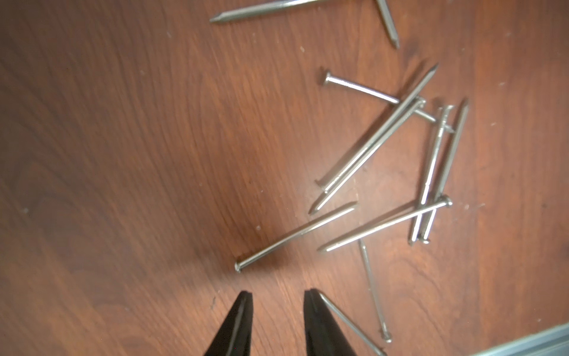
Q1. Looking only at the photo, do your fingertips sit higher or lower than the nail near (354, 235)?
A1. lower

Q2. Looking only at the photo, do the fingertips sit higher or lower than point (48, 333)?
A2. higher

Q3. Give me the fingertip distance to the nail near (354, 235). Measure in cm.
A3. 5.2

